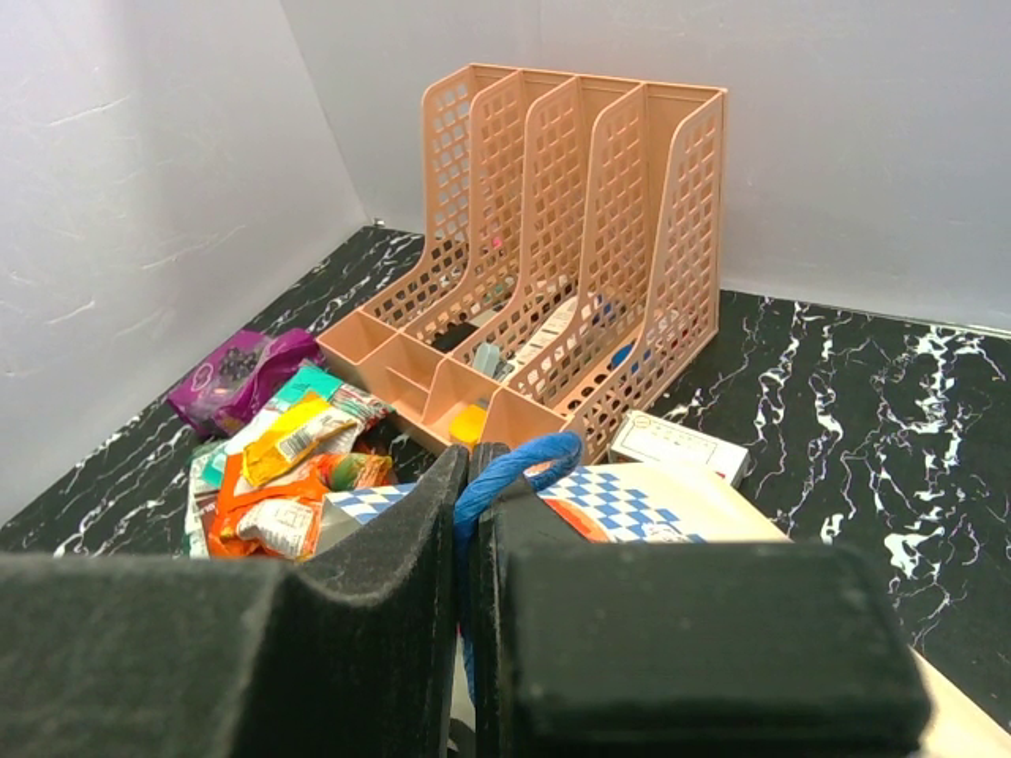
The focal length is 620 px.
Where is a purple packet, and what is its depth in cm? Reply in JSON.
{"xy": [233, 382], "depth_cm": 70.8}
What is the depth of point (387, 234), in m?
1.03
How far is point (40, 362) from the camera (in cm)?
73.9
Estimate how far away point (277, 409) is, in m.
0.64
